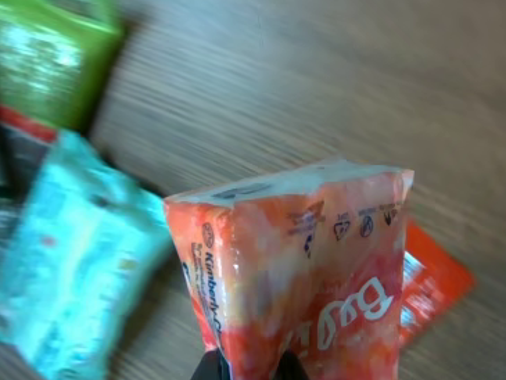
[request] The teal packet seen at (89, 246) — depth? Tell me briefly.
[reply] Around 21 cm.
[request] length the teal packet seen at (89, 246) please
Answer in a sentence.
[reply] I'd put the teal packet seen at (89, 246) at 11 cm.
